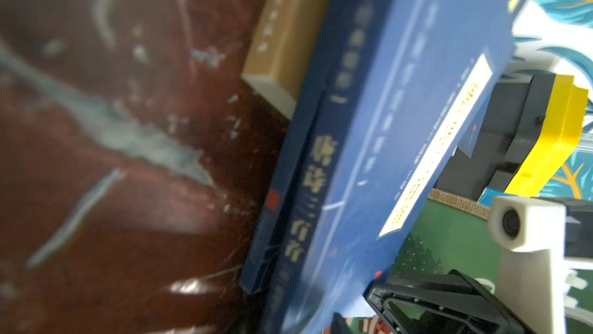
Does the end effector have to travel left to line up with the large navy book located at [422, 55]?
No.
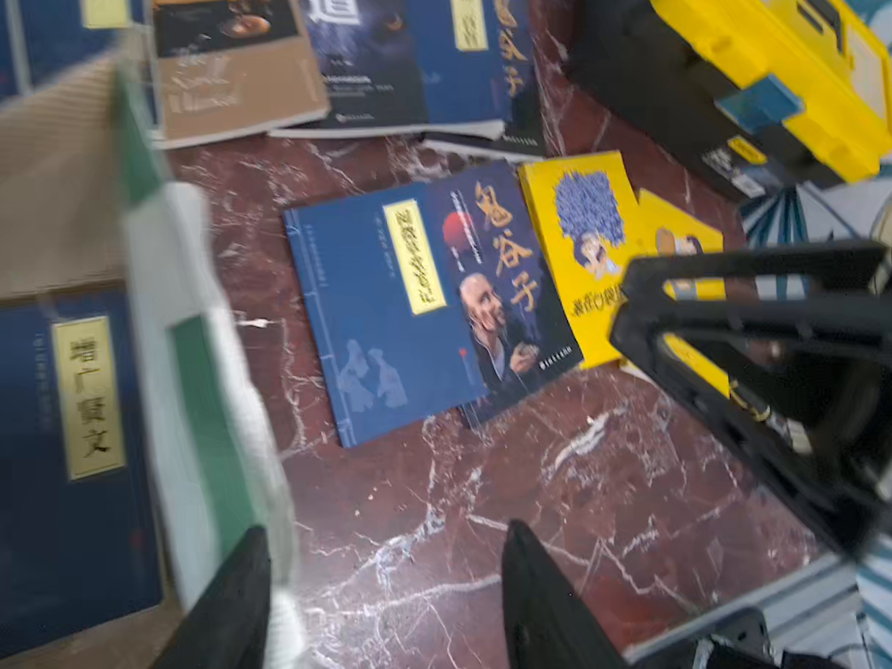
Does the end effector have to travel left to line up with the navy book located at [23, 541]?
Yes.
